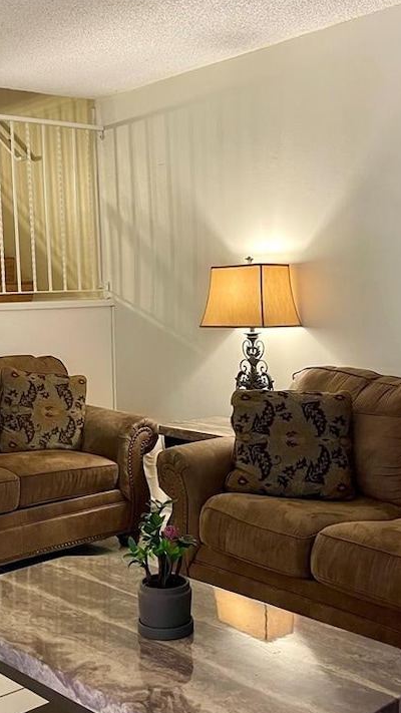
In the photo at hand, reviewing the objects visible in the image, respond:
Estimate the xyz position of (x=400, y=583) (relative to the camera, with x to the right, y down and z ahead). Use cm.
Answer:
(62, 70, 279)

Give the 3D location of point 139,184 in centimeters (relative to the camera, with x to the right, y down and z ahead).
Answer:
(-38, -108, 553)

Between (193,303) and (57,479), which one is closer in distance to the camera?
(57,479)

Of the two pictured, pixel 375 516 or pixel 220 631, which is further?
pixel 375 516

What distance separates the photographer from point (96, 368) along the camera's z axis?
5704 mm

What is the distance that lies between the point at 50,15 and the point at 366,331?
6.64 ft

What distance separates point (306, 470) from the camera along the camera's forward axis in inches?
140

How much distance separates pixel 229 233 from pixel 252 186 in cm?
31

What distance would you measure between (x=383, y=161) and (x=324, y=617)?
6.74ft

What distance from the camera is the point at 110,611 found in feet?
7.93

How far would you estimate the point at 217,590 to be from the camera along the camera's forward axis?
2.67 metres

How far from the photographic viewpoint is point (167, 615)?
221 cm

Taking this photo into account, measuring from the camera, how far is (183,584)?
88.3 inches

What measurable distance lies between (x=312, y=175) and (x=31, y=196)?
1922 millimetres

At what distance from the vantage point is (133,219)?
560 cm

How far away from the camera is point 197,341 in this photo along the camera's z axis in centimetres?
515

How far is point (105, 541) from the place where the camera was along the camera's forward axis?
15.4 feet

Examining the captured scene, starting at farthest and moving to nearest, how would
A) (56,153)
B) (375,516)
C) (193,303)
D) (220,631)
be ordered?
1. (56,153)
2. (193,303)
3. (375,516)
4. (220,631)

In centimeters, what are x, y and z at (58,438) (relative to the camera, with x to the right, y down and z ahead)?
(-74, 43, 463)

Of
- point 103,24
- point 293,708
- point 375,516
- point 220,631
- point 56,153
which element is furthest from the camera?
point 56,153

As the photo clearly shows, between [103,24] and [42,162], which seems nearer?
[103,24]

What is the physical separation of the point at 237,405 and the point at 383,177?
1.26m

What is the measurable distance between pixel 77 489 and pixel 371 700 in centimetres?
262
